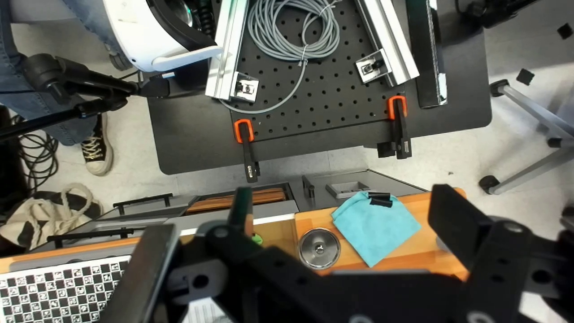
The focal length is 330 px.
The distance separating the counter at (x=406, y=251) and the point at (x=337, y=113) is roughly 0.387 meters.
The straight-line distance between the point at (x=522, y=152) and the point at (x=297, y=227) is 1.260 meters.
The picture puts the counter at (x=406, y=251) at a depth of 0.760 meters.
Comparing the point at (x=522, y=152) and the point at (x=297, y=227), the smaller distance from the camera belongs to the point at (x=297, y=227).
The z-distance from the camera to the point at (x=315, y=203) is 0.871 meters.
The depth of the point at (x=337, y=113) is 0.588 meters.
